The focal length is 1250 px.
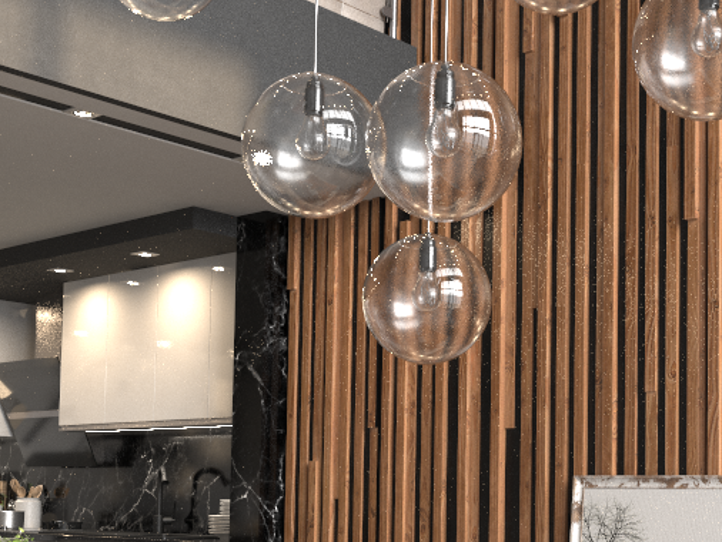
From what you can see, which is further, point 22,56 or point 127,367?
point 127,367

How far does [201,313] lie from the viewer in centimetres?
628

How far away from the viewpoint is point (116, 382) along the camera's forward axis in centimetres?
671

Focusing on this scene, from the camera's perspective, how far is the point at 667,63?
192cm

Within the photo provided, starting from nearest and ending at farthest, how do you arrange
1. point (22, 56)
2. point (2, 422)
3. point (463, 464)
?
point (22, 56) → point (463, 464) → point (2, 422)

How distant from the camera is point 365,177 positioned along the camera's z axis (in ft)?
6.87

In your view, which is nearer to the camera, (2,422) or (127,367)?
(127,367)

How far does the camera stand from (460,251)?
2.25 metres

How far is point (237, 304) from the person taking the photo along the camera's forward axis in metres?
5.78

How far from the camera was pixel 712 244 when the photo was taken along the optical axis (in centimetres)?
424

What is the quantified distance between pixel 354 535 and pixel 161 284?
194 centimetres

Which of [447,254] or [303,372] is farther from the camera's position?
[303,372]

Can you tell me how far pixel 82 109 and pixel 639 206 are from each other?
1.96 metres

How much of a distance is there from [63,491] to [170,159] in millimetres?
3425

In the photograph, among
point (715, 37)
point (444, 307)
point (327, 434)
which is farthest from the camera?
point (327, 434)

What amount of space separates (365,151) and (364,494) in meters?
3.37

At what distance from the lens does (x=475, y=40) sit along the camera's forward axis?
5171mm

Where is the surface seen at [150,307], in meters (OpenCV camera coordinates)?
(-1.08, 0.20, 6.58)

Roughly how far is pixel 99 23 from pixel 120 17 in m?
0.09

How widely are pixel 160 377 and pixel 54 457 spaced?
1.44m

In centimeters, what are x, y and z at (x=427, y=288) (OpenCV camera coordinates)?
(12, 3, 220)

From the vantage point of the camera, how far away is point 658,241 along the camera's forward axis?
4.43 meters

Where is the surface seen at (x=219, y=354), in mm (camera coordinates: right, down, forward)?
(-689, 411, 6143)
